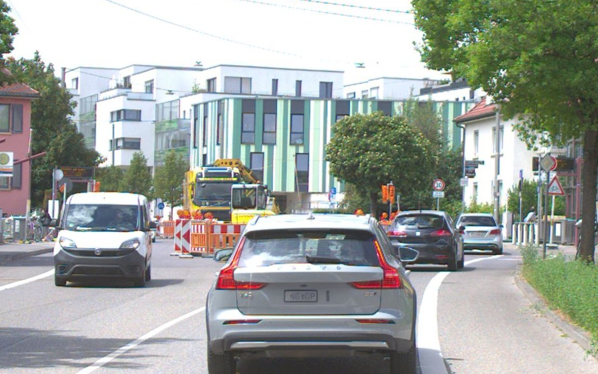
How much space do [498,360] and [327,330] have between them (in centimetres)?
406

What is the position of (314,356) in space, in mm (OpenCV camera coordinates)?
(131, 1399, 15469)

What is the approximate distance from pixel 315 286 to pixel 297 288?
0.16m

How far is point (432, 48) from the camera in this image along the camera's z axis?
1790 inches

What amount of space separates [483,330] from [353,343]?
8.16 metres

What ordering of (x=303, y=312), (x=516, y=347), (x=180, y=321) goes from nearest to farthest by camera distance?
(x=303, y=312) → (x=516, y=347) → (x=180, y=321)

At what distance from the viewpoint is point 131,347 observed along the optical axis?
2029 centimetres

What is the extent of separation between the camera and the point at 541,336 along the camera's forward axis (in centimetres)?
2231

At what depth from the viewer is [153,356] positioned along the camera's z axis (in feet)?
63.3

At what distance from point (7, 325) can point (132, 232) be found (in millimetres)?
12423

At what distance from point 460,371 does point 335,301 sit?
2677 millimetres

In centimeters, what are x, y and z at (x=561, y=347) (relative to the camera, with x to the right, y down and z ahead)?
(287, 174, 2035)

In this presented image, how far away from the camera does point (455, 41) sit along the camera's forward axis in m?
45.3

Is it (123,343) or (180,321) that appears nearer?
(123,343)

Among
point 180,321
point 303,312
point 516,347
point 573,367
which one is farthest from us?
point 180,321

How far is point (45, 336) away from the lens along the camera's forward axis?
22049 millimetres

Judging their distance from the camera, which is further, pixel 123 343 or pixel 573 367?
pixel 123 343

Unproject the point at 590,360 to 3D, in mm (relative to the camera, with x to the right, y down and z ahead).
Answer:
(2938, 1733, 18775)

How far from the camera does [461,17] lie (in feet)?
150

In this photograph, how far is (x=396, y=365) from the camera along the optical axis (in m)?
16.2

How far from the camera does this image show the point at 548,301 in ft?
98.2

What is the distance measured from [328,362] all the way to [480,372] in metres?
2.31

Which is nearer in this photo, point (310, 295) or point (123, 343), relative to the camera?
point (310, 295)
